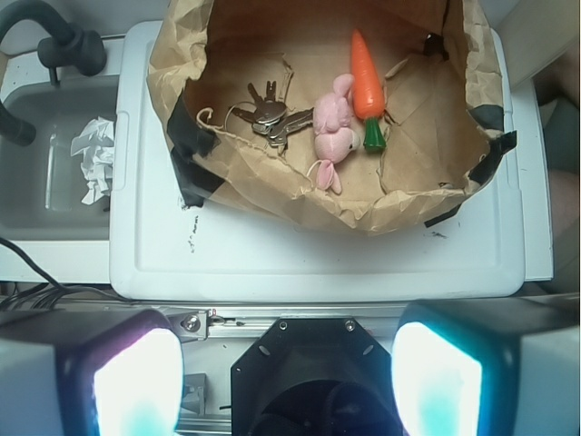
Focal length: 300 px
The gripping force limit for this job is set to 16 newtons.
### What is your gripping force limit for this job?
16 newtons.

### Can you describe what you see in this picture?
An open brown paper bag with black tape on it sits on a white surface beside a grey sink, holding a bunch of keys, a pink toy and a toy carrot, with my gripper's glowing fingers at the bottom of the view.

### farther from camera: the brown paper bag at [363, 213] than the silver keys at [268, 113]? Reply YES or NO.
NO

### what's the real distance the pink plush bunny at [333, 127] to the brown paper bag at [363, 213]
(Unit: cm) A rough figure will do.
12 centimetres

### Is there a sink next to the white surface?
Yes, there is.

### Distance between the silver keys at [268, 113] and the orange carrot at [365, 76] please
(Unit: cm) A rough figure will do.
10 centimetres

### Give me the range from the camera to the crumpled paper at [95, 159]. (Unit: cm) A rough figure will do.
32 centimetres

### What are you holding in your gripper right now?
Nothing.

